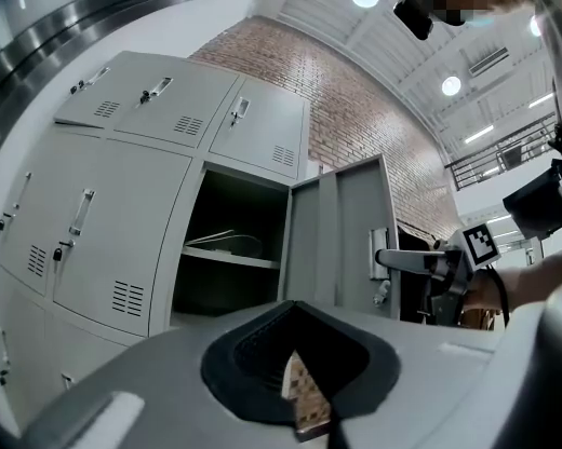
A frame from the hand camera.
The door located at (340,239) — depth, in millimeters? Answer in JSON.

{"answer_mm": 319}

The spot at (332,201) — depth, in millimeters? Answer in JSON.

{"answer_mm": 347}

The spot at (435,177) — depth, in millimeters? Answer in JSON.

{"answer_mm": 2189}

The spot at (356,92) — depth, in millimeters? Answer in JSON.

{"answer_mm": 1749}

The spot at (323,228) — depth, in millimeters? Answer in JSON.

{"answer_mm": 344}

